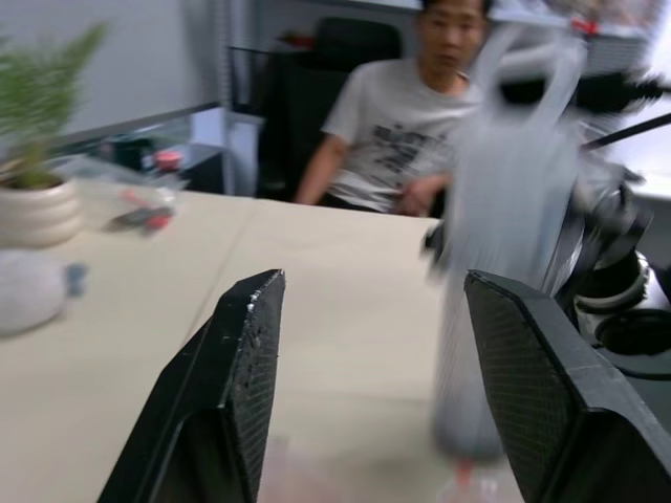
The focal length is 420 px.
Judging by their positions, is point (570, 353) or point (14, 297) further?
point (14, 297)

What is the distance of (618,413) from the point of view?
0.186 ft

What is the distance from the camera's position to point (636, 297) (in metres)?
0.324

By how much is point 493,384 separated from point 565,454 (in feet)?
0.081

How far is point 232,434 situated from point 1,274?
42.0 centimetres

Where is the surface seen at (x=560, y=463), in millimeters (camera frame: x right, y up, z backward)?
(35, -33, -63)

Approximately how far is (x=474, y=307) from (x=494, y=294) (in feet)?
0.050

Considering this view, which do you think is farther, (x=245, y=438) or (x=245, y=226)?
(x=245, y=226)

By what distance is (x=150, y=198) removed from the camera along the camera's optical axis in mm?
644

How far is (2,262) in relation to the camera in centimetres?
37.2

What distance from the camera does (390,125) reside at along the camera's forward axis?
1112 millimetres

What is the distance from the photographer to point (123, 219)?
60.0 centimetres

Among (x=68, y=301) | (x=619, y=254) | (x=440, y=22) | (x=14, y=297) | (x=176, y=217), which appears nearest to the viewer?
(x=619, y=254)

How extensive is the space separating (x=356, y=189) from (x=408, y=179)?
0.486 ft

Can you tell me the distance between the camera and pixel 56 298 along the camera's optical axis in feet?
1.296

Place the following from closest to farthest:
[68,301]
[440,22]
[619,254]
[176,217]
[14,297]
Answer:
[619,254]
[14,297]
[68,301]
[176,217]
[440,22]

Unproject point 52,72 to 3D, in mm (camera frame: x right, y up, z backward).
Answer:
(-332, 212, -480)

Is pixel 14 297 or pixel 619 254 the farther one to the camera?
pixel 14 297

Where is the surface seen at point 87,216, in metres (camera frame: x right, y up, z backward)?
(-0.358, 0.053, -0.591)

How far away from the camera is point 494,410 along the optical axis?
8.6 cm

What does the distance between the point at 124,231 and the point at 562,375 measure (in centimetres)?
63.0

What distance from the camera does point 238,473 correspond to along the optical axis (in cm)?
6.4
